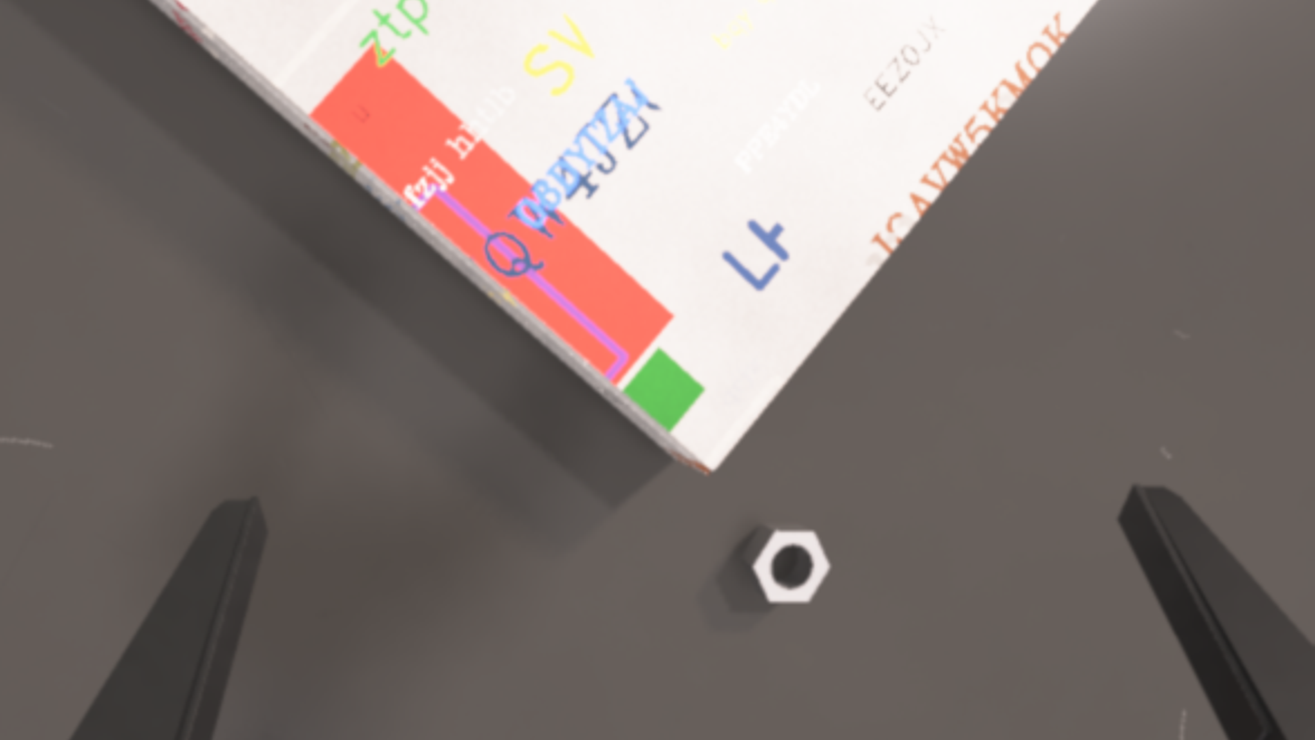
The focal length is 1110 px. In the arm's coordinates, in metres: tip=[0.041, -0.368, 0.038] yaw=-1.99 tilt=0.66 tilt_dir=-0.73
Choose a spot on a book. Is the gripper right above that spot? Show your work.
Book: at (618, 59)
Where the gripper would land if it went straight down: (505, 394)
Offset right in the image ≈ 0.016 m
Offset up in the image ≈ 0.053 m
Image right, in the arm's axes = (cos(yaw), sin(yaw)) = (cos(-1.99), sin(-1.99)) = (-0.407, -0.913)
Image up, in the arm's axes = (-sin(yaw), cos(yaw)) = (0.913, -0.407)
Move = offset right × image right + offset up × image up = 0.016 × (-0.407, -0.913) + 0.053 × (0.913, -0.407) = (0.042, -0.036) m
New position = tip + move = (0.041, -0.368) + (0.042, -0.036) = (0.083, -0.404) m
Length of the move = √(0.042² + (-0.036)²) = 0.055 m
Lined up (within 0.02 m)? 0.055 ≥ 0.02, so no
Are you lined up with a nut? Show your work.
Nut: at (803, 568)
Where the gripper would land if it went straight down: (505, 394)
Offset right in the image ≈ 0.054 m
Offset up in the image ≈ -0.035 m
Image right, in the arm's axes = (cos(yaw), sin(yaw)) = (cos(-1.99), sin(-1.99)) = (-0.407, -0.913)
Image up, in the arm's axes = (-sin(yaw), cos(yaw)) = (0.913, -0.407)
Move = offset right × image right + offset up × image up = 0.054 × (-0.407, -0.913) + (-0.035) × (0.913, -0.407) = (-0.054, -0.035) m
New position = tip + move = (0.041, -0.368) + (-0.054, -0.035) = (-0.013, -0.403) m
Length of the move = √((-0.054)² + (-0.035)²) = 0.064 m
Lined up (within 0.02 m)? 0.064 ≥ 0.02, so no
